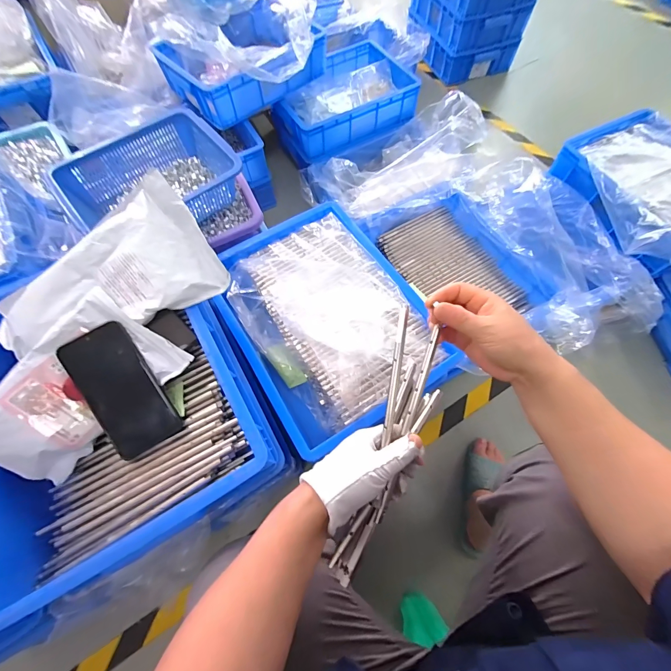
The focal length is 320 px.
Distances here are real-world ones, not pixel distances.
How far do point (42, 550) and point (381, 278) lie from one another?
587 millimetres

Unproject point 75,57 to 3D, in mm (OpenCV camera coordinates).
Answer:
(-790, -846, 976)

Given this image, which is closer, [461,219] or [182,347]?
[182,347]

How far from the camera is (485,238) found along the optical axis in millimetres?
750

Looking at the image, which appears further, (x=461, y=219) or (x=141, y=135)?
(x=461, y=219)

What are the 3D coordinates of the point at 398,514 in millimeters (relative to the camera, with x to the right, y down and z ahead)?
(134, 382, 686)

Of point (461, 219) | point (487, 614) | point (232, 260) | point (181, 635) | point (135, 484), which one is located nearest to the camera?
point (181, 635)

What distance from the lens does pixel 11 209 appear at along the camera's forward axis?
53.2 centimetres

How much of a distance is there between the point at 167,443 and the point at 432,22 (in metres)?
1.704

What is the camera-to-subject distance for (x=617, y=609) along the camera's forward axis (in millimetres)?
274

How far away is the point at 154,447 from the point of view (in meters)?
0.398

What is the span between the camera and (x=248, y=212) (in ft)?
2.366

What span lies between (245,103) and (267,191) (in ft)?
0.739

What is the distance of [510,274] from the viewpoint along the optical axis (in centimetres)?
74.8

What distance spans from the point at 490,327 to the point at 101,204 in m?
0.769

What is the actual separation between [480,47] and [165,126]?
1.223 m

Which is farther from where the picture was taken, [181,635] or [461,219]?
[461,219]

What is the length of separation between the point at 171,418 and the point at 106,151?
0.597 metres

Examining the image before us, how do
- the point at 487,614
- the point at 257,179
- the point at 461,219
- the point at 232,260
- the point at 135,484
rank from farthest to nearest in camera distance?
the point at 257,179 → the point at 461,219 → the point at 232,260 → the point at 135,484 → the point at 487,614

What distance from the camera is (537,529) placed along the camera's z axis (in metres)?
0.347

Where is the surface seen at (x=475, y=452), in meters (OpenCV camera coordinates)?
(0.311, 0.260, 0.714)

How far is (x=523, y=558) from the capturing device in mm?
353

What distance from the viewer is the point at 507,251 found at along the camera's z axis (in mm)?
707
